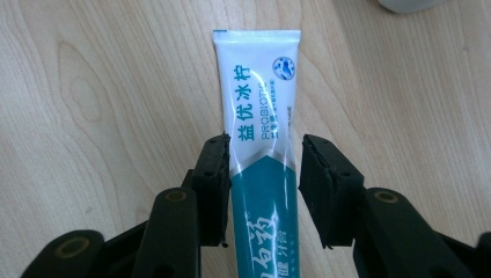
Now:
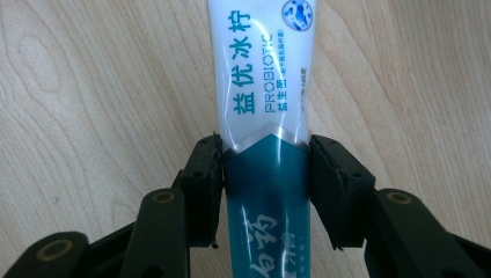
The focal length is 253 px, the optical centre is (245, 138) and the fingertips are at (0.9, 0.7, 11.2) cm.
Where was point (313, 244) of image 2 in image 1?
[300, 243]
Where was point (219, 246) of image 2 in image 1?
[228, 245]
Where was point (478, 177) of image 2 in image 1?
[424, 189]
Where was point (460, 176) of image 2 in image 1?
[411, 188]
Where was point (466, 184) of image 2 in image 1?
[415, 194]
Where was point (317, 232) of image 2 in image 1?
[303, 233]
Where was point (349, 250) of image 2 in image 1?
[337, 249]
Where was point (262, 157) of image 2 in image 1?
[259, 173]
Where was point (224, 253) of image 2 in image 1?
[229, 253]
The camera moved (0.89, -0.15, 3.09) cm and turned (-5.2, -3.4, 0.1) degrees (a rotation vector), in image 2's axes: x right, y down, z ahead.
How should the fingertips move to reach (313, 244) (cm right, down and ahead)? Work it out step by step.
In image 1: (300, 243)
Lens distortion: small
Without the rotation = (300, 243) rotated by (5.2, 3.4, -0.1) degrees = (314, 218)
Shift in y = 218 - 244 = -26 px
Pixels from centre = 218 - 138 = 80 px
Depth = (focal length * move down - pixels from centre * move ahead) / shift = (253 * (-0.15) - 80 * 3.09) / (-26) = (-37.95 - 247.2) / (-26) = -285.15 / (-26) = 11.0 cm
Right of the camera = (x - centre x) * depth / focal length = (313 - 245) * 11.0 / 253 = 3.0 cm
Down from the camera = (y - centre y) * depth / focal length = (244 - 138) * 11.0 / 253 = 4.6 cm
Offset = (right, down, depth) - fingertips = (3.0, 4.6, 11.0) - (0.9, 0.7, 11.2) = (2.1, 3.9, -0.2) cm
Between the fingers? no
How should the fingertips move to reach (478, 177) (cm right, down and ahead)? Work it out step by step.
In image 1: (424, 189)
Lens distortion: small
Without the rotation = (424, 189) rotated by (5.2, 3.4, -0.1) degrees = (445, 167)
Shift in x = 445 - 478 = -33 px
Pixels from centre = 445 - 245 = 200 px
Depth = (focal length * move right - pixels from centre * move ahead) / shift = (253 * 0.89 - 200 * 3.09) / (-33) = (225.17 - 618) / (-33) = -392.83 / (-33) = 11.9 cm
Right of the camera ~ 11.1 cm
Down from the camera ~ 1.9 cm
Offset = (right, down, depth) - fingertips = (11.1, 1.9, 11.9) - (0.9, 0.7, 11.2) = (10.2, 1.2, 0.7) cm
Between the fingers? no
